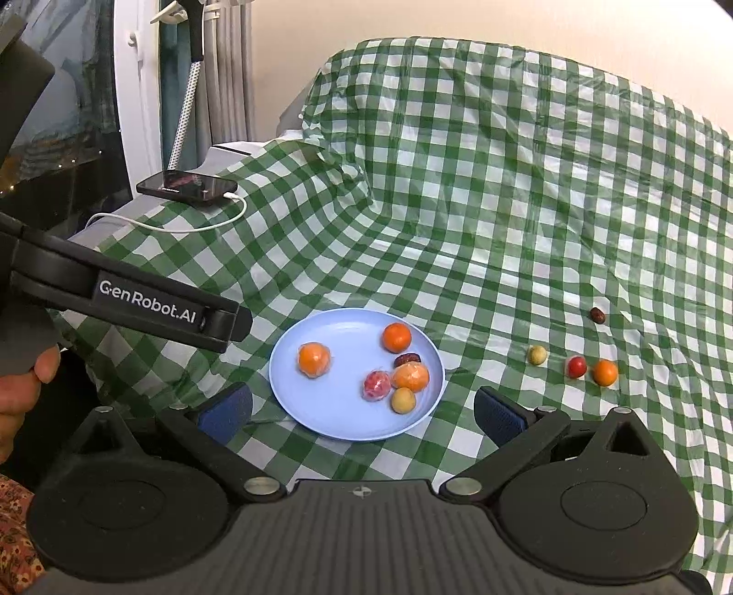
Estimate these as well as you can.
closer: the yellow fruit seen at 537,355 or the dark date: the yellow fruit
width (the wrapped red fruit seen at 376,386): 3.1 cm
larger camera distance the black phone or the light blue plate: the black phone
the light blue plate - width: 19.8 cm
